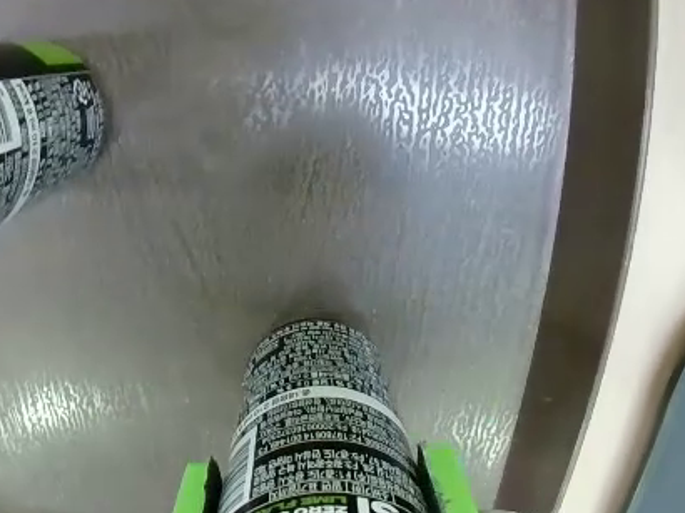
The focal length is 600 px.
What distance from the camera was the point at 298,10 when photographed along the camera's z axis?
0.595ft

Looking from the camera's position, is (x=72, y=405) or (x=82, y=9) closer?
(x=82, y=9)

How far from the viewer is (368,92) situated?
19.1cm

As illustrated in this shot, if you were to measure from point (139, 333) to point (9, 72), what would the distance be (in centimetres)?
11.5

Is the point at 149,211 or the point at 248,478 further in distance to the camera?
the point at 149,211

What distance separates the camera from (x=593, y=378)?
0.203 m

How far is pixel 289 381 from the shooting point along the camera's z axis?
15.3 centimetres

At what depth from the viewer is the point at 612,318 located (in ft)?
0.637

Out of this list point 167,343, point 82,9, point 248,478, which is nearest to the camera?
point 248,478

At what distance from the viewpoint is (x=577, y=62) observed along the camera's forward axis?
19.1 centimetres

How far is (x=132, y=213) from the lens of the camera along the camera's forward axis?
19.9cm

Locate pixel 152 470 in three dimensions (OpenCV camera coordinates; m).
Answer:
(-0.080, 0.090, 0.234)

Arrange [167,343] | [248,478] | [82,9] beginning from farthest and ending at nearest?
[167,343] → [82,9] → [248,478]

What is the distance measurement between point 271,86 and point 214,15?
0.029 meters

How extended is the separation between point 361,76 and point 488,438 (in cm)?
15.1

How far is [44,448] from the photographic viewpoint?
228mm

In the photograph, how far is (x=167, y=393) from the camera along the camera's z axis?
0.222m

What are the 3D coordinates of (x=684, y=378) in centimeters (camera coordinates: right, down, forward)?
(15.2, 4.9, 23.5)

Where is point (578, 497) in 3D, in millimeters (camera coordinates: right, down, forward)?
(116, 111, 258)

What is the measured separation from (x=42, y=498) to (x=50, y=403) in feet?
0.186

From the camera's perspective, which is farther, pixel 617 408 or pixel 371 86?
pixel 617 408

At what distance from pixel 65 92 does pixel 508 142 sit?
14.0 centimetres

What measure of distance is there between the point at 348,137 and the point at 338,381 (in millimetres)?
84
